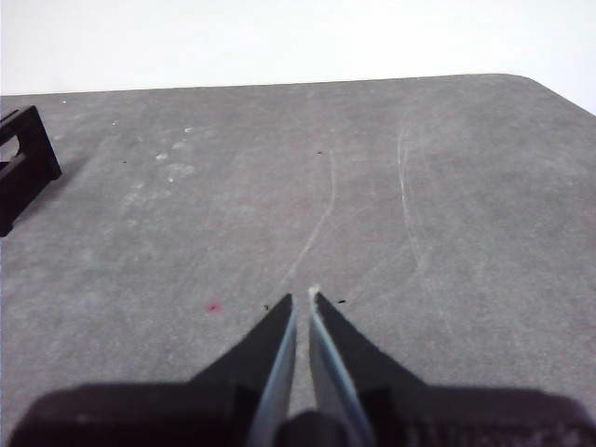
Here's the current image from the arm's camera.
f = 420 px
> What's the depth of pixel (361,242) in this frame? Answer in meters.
~0.349 m
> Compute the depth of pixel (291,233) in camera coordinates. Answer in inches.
~14.3 in
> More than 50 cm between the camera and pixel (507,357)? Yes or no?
no
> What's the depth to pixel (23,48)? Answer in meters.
~0.678 m
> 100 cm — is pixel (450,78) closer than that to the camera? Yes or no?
yes
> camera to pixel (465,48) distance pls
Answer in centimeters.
~70.8 cm
